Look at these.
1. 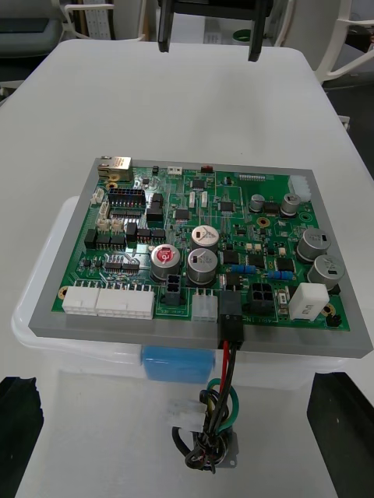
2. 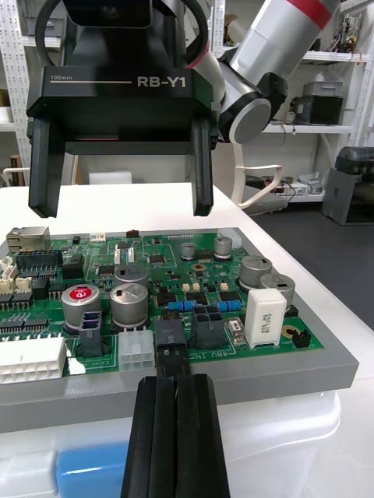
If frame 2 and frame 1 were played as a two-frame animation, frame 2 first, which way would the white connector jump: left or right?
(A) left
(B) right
A
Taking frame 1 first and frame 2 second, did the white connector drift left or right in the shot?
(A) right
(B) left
A
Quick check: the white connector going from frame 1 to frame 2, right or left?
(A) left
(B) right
B
